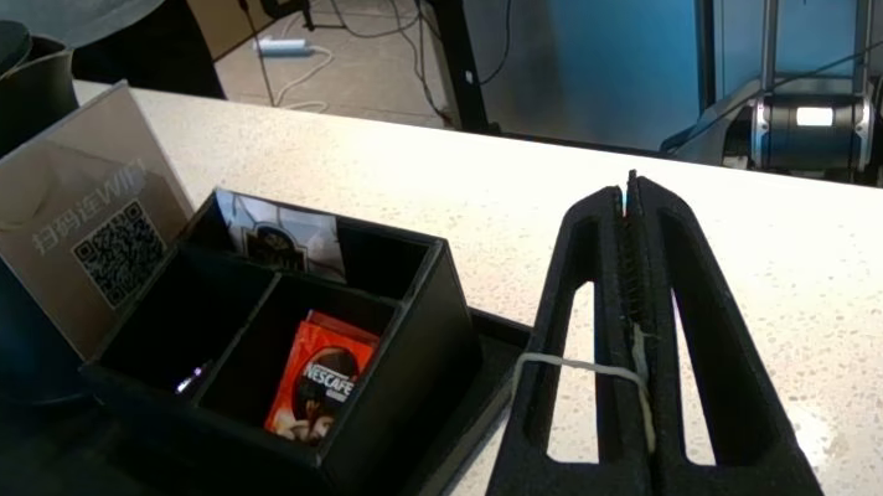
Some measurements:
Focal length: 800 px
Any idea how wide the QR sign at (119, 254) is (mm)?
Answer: Approximately 43 mm.
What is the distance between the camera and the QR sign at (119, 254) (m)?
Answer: Approximately 0.443 m.
